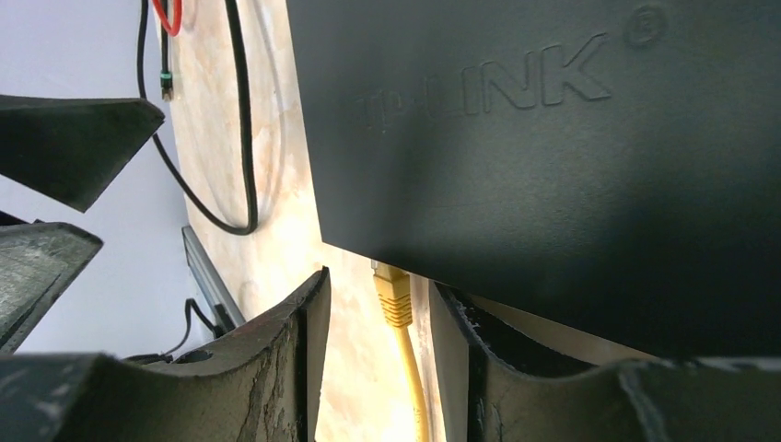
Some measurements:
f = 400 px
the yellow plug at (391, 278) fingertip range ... 0.4 centimetres
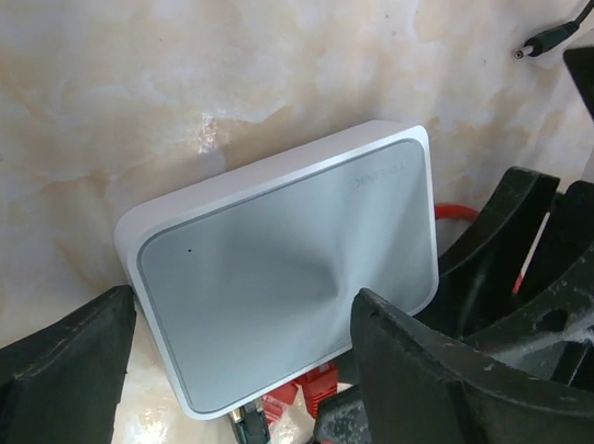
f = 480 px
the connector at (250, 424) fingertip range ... 5.8 centimetres
